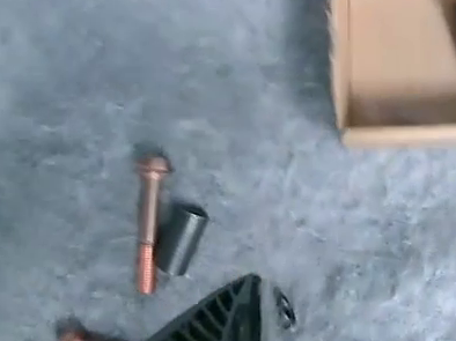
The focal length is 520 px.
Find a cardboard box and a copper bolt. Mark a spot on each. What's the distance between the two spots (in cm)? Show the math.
Cardboard box: pixel (404, 91), depth ~ 25.8 cm
Copper bolt: pixel (153, 169), depth ~ 26.5 cm
Gap in the image plane ~ 13.2 cm
Depth gap = 26.5 - 25.8 = 0.7 cm
Distance = sqrt(gap in the image plane**2 + depth gap**2) = sqrt(13.2**2 + 0.7**2) = 13.2 cm
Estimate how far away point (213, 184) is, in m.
0.272
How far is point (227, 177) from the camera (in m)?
0.271
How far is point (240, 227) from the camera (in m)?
0.271
